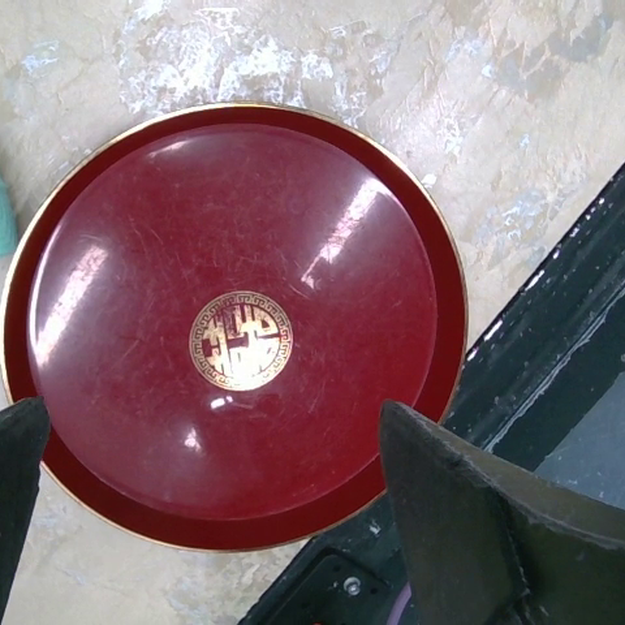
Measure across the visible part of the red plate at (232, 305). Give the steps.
Real size ≈ 29.8 cm
Opposite edges: (90, 507), (371, 142)
Apparent size = √((371 − 90)² + (507 − 142)²) = 461 px
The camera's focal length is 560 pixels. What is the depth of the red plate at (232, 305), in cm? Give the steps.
Distance = focal length × real size / apparent size = 560 × 29.8 / 461 = 36.2 cm
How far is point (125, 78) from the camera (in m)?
0.330
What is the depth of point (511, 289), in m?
0.402
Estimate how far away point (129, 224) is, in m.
0.349
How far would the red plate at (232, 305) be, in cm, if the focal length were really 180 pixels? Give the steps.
Distance = focal length × real size / apparent size = 180 × 29.8 / 461 = 11.6 cm
